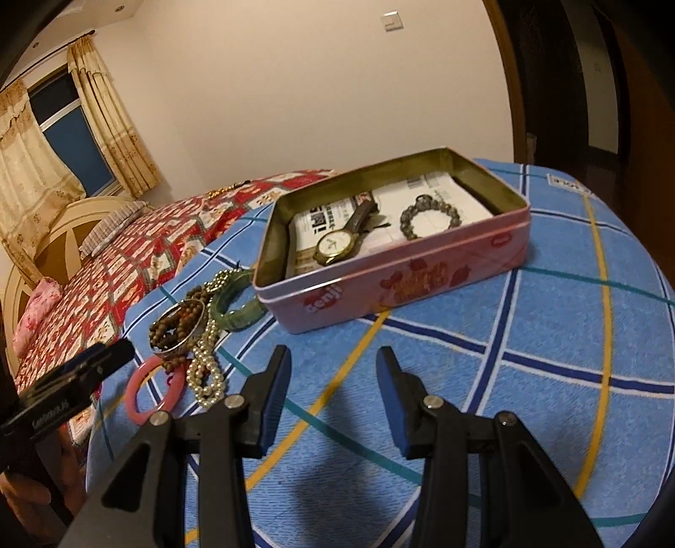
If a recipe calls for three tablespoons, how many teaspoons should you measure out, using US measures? Three US tablespoons equal nine teaspoons.
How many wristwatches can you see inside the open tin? Just one
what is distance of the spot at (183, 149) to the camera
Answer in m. Around 1.804 m.
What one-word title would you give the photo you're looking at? Jewelry
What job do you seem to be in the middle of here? Sorting jewelry into a tin
